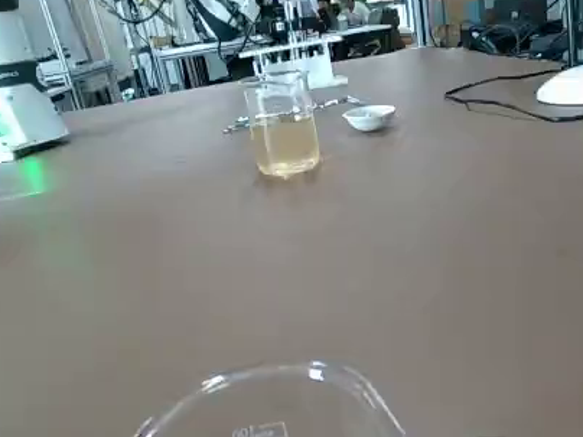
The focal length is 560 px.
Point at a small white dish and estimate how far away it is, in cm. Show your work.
Pixel: (374, 117)
Edges: (345, 118), (391, 118)
Size in pixels = 391 − 345 = 46 px
Actual size ≈ 5.9 cm
Distance = focal length × actual size / size in pixels = 560 × 5.9 / 46 = 71.8 cm
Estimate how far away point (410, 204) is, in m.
0.463
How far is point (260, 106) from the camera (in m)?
0.576
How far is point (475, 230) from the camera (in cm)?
39.3
